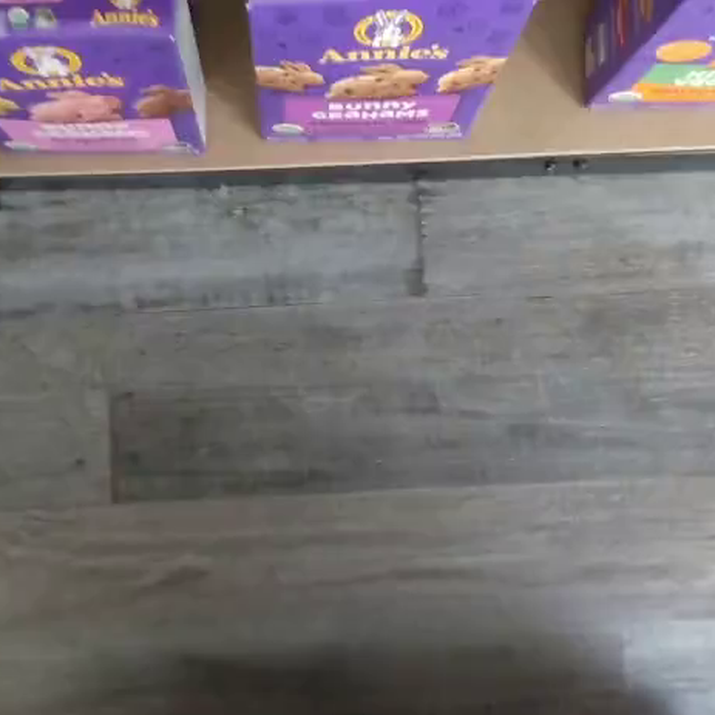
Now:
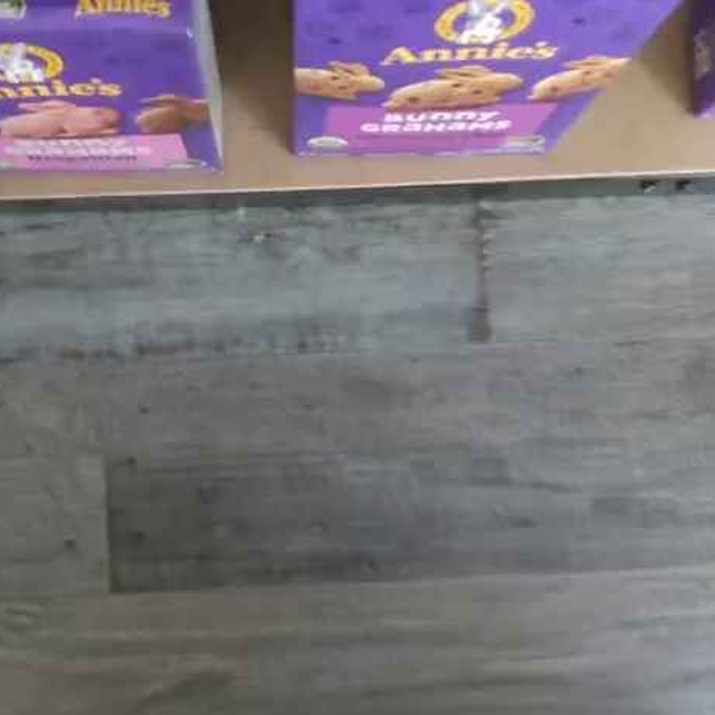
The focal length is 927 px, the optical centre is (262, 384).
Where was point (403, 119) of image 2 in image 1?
[344, 108]
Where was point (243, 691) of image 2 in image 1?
[221, 581]
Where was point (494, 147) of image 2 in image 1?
[421, 132]
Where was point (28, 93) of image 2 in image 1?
[55, 84]
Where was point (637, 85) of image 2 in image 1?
[536, 86]
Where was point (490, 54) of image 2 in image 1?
[398, 55]
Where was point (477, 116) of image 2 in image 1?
[401, 106]
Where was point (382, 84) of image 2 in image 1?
[321, 79]
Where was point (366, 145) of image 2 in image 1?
[318, 131]
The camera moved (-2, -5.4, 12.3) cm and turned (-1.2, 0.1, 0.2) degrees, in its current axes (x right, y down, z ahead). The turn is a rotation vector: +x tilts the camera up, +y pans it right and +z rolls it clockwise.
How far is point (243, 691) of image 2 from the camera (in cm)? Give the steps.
Same point in image 1: (221, 581)
Lens distortion: small
Without the rotation = (221, 581) rotated by (1.2, -0.1, -0.2) degrees = (220, 561)
Parallax in y = 561 − 691 = -130 px
Pixels from centre = 561 − 384 = 177 px
Depth = (focal length × move down − pixels from centre × move ahead) ÷ parallax = (927 × (-5.4) − 177 × 12.3) ÷ (-130) = (-5005.8 − 2177.1) ÷ (-130) = -7182.9 ÷ (-130) = 55.3 cm
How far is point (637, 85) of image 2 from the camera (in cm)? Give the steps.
Same point in image 1: (536, 86)
Lens distortion: small
Without the rotation = (536, 86) rotated by (1.2, -0.1, -0.2) degrees = (535, 64)
Parallax in x = 535 − 637 = -102 px
Pixels from centre = 535 − 262 = 273 px
Depth = (focal length × move right − pixels from centre × move ahead) ÷ parallax = (927 × (-2) − 273 × 12.3) ÷ (-102) = (-1854 − 3357.9) ÷ (-102) = -5211.9 ÷ (-102) = 51.1 cm
